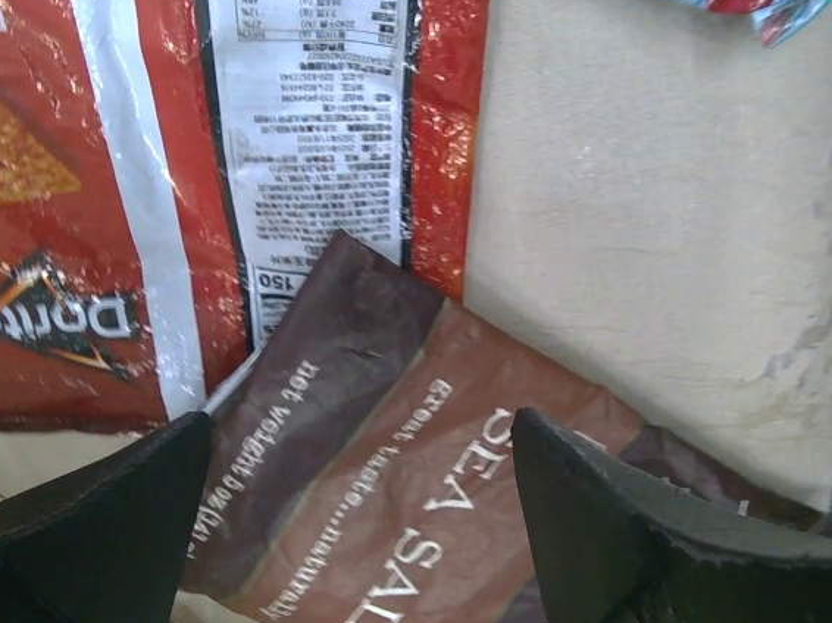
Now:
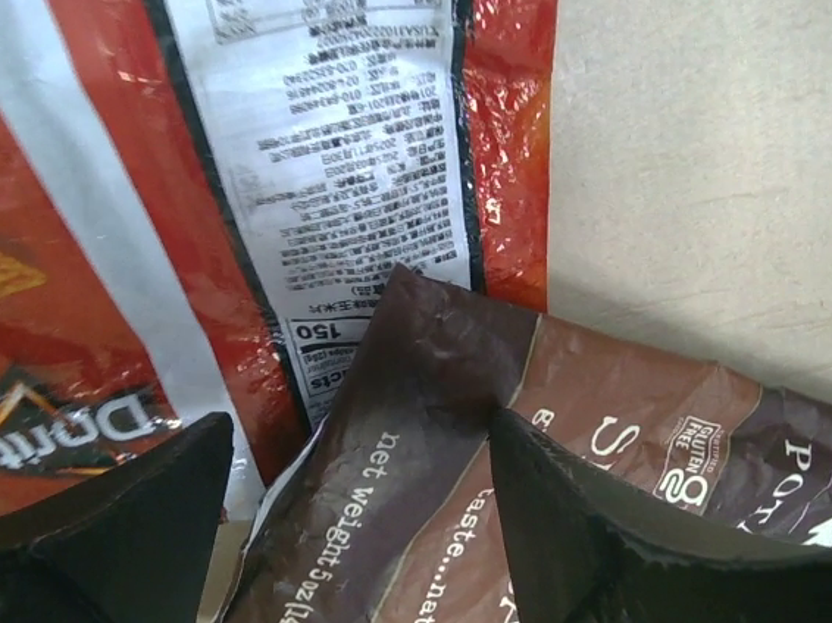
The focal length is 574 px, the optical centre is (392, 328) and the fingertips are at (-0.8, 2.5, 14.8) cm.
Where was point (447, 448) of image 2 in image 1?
[354, 389]
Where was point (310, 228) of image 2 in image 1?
[280, 188]
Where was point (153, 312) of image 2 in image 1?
[152, 232]
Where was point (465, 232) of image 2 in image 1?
[400, 221]
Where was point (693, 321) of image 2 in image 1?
[594, 352]
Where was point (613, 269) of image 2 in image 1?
[526, 288]
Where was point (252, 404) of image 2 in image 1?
[212, 333]
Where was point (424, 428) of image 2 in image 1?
[338, 364]
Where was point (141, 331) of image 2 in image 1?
[140, 246]
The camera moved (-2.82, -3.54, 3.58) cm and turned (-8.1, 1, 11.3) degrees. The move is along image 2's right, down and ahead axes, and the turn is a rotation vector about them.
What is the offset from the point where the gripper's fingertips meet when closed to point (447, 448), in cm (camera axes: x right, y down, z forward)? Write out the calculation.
In image 1: (354, 389)
Lens distortion: small
With the camera's turn undone = (354, 389) rotated by (8.1, -1, -11.3) degrees = (349, 315)
Disparity in y = 315 - 448 = -133 px
Pixels from centre = 315 - 328 = -13 px
Depth = (focal length * move down - pixels from centre * move ahead) / disparity = (574 * (-3.54) - (-13) * 3.58) / (-133) = (-2031.96 - (-46.54)) / (-133) = -1985.42 / (-133) = 14.9 cm
Right of the camera = (x - centre x) * depth / focal length = (447 - 392) * 14.9 / 574 = 1.4 cm
Down from the camera = (y - centre y) * depth / focal length = (448 - 328) * 14.9 / 574 = 3.1 cm
From the fingertips = (right, down, depth) - fingertips = (1.4, 3.1, 14.9) - (-0.8, 2.5, 14.8) = (2.2, 0.6, 0.1) cm
Is that point where the fingertips would close? maybe
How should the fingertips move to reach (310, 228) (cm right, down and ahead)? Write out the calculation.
In image 1: (280, 188)
Lens distortion: small
With the camera's turn undone = (280, 188) rotated by (8.1, -1, -11.3) degrees = (230, 126)
Disparity in y = 126 - 228 = -102 px
Pixels from centre = 126 - 328 = -202 px
Depth = (focal length * move down - pixels from centre * move ahead) / disparity = (574 * (-3.54) - (-202) * 3.58) / (-102) = (-2031.96 - (-723.16)) / (-102) = -1308.8 / (-102) = 12.8 cm
Right of the camera = (x - centre x) * depth / focal length = (310 - 392) * 12.8 / 574 = -1.8 cm
Down from the camera = (y - centre y) * depth / focal length = (228 - 328) * 12.8 / 574 = -2.2 cm
From the fingertips = (right, down, depth) - fingertips = (-1.8, -2.2, 12.8) - (-0.8, 2.5, 14.8) = (-1.0, -4.7, -2.0) cm
Is that point where the fingertips would close? no
